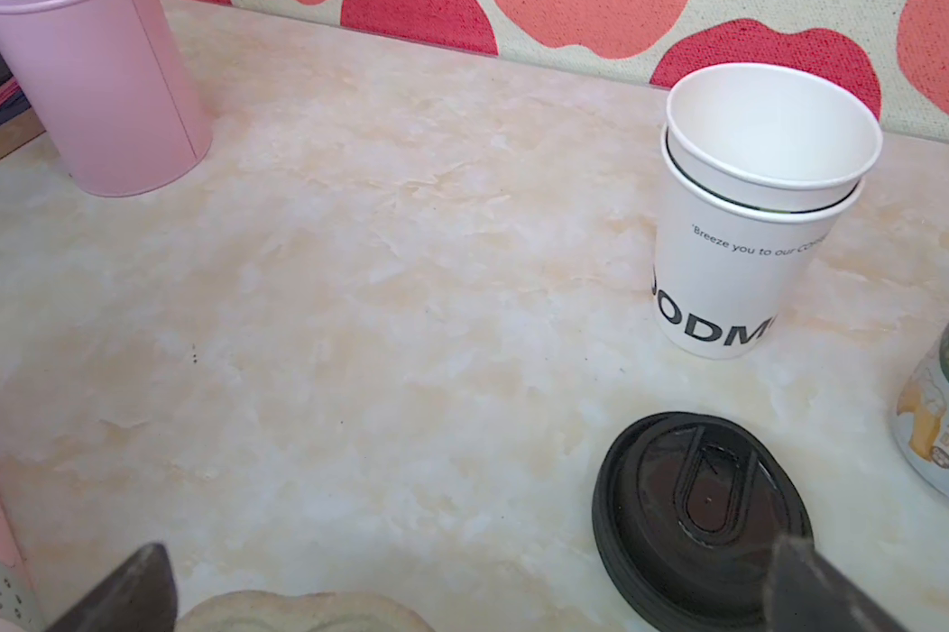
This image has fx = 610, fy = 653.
Input: When packing items in order from the camera's right side to its left side, would the gripper be packed after the black lid?
Output: yes
Input: Suppose the planner mirrors the frame horizontally. Which side, right or left, holds the black lid?
Output: left
